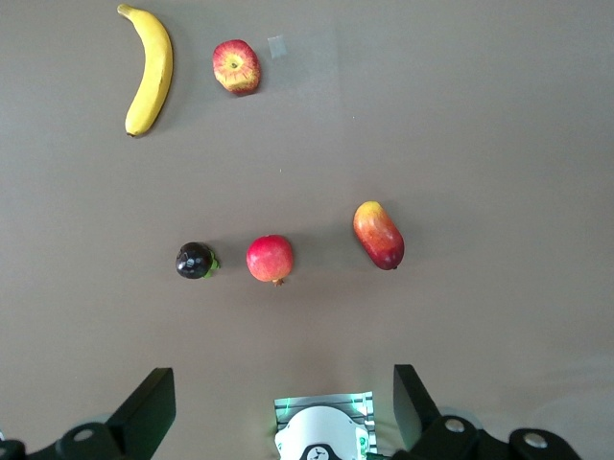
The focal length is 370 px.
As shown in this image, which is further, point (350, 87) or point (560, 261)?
point (560, 261)

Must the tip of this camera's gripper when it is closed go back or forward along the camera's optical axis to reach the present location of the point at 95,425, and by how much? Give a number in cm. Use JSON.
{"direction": "back", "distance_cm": 5.9}

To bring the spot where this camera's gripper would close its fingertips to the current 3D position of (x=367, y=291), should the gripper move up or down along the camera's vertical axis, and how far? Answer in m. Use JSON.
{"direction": "down", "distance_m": 0.042}

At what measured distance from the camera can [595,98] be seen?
1.910 feet

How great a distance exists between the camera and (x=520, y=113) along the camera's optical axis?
0.590 meters

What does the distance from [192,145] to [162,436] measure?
0.541 meters

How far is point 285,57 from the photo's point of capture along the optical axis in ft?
1.890

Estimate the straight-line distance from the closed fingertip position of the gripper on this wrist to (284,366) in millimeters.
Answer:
589

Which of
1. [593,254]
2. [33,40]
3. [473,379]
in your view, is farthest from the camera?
[473,379]

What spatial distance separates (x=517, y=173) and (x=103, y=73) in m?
0.693

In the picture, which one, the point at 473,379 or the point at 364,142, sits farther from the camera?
the point at 473,379

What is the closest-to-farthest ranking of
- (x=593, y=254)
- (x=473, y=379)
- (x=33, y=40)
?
(x=33, y=40)
(x=593, y=254)
(x=473, y=379)

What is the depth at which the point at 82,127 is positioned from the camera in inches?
23.94

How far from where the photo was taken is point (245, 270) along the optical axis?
66.8 centimetres

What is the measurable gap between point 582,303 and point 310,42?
66.2cm

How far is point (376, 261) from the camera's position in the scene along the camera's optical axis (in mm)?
615

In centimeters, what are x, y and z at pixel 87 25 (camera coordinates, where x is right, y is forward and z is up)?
(-34.3, 56.9, 32.3)

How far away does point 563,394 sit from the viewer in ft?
2.379

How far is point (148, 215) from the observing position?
64.4cm

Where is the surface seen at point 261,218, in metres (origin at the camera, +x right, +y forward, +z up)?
(-0.084, 0.643, 0.028)

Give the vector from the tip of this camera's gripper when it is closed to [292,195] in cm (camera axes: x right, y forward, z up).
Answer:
(-2.0, 46.8, 12.7)

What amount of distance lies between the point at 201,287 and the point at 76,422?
0.415 metres

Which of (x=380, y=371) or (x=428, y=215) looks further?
(x=380, y=371)

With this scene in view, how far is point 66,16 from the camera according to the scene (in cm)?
56.6

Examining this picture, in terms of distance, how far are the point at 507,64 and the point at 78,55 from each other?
26.42 inches

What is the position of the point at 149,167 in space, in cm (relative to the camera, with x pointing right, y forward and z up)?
(-27.1, 62.3, 11.3)

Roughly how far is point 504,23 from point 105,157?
669mm
